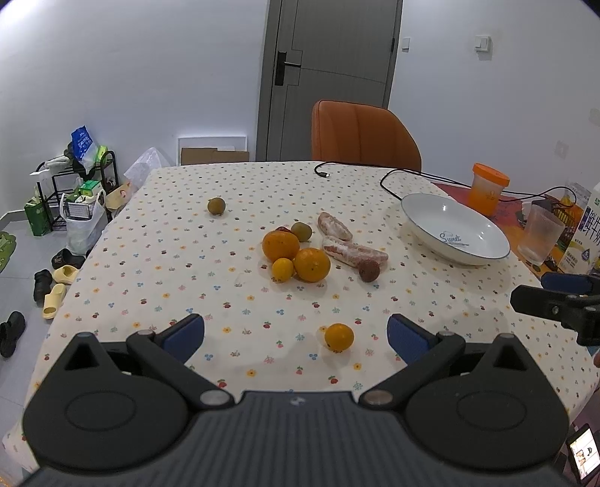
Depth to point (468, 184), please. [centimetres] Close to 111.9 cm.
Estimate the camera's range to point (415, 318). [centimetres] Close to 27.6 cm.
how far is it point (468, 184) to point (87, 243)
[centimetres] 211.8 cm
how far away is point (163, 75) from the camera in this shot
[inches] That's 52.9 in.
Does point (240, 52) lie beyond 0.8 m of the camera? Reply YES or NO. YES
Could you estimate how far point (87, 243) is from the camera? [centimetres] 134.6 cm from the camera.
